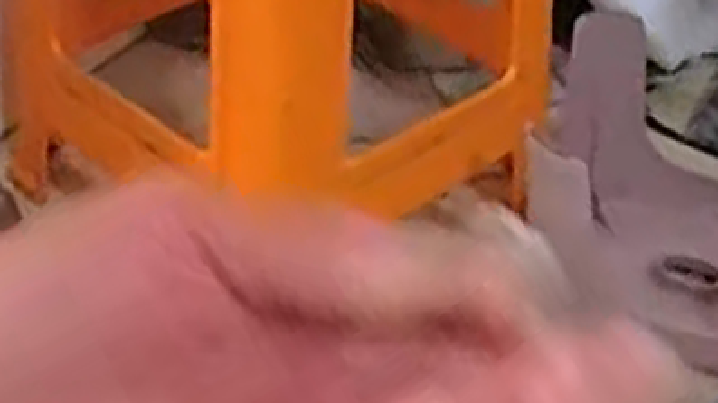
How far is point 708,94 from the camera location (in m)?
1.365

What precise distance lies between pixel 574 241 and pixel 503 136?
12.2 cm

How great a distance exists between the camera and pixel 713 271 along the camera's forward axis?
3.661ft

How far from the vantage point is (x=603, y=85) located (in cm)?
117.3

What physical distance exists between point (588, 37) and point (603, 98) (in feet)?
0.241

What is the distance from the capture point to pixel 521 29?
3.557ft

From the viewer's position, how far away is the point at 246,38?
957 mm

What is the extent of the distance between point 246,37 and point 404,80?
0.402m

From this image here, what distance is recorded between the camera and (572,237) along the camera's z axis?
3.429ft

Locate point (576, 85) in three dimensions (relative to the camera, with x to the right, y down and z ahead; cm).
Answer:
(19.0, -10.1, 116.1)

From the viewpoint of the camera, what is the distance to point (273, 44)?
3.170 ft

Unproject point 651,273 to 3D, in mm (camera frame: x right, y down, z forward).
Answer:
(257, 63, 1159)

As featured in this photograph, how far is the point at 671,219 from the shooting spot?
46.72 inches

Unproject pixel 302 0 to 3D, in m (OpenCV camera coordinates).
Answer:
(-0.040, -0.142, 0.946)

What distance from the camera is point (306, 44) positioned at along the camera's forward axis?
0.973 meters
